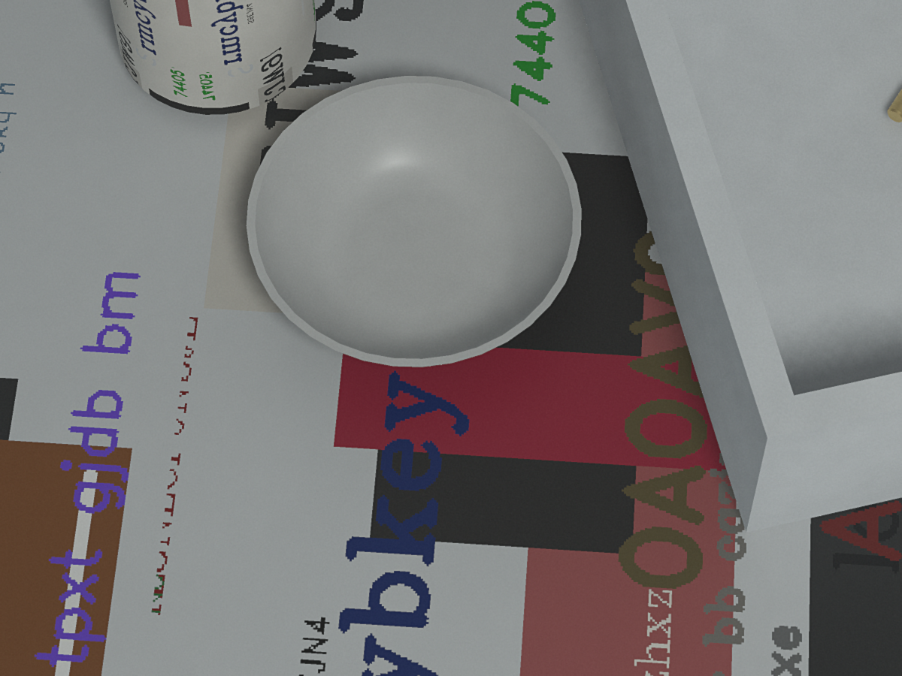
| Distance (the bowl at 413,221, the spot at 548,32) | 3.8 inches |
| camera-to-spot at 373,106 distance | 39.5 inches |
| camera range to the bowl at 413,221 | 39.5 inches |
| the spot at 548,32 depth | 41.2 inches |
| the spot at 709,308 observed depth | 36.8 inches |
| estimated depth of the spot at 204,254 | 39.5 inches |
